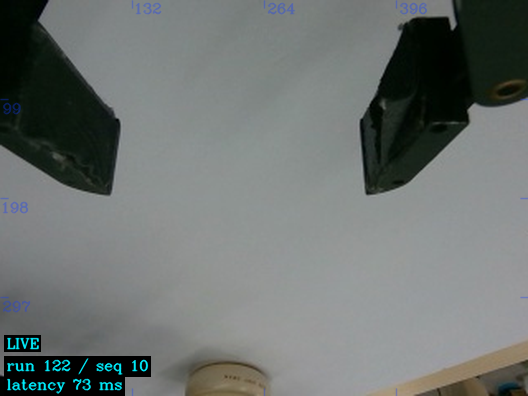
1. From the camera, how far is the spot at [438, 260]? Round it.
Approximately 12 inches.
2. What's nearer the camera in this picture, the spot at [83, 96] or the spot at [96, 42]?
The spot at [83, 96], I think.
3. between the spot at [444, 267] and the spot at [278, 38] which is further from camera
That would be the spot at [444, 267].
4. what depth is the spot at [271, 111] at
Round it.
The spot at [271, 111] sits about 8 inches away.
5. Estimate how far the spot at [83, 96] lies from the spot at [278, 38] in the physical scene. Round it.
Straight line: 5 inches.
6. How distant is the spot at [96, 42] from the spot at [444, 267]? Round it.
Looks like 12 inches.
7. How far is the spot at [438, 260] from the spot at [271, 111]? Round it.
It comes to 8 inches.
